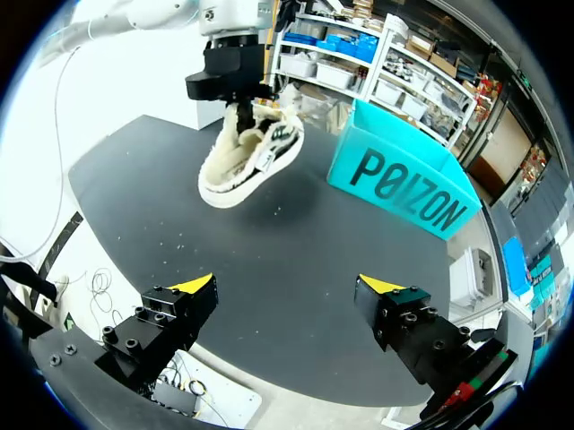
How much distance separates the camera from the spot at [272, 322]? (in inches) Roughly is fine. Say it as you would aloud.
nine inches
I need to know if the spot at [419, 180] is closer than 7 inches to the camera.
no
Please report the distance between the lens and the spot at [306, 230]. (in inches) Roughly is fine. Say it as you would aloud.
thirteen inches
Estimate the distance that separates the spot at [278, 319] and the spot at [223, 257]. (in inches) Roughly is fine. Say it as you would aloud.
five inches
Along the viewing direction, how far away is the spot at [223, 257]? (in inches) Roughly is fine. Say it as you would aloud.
eleven inches
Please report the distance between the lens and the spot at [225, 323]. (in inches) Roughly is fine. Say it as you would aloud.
nine inches
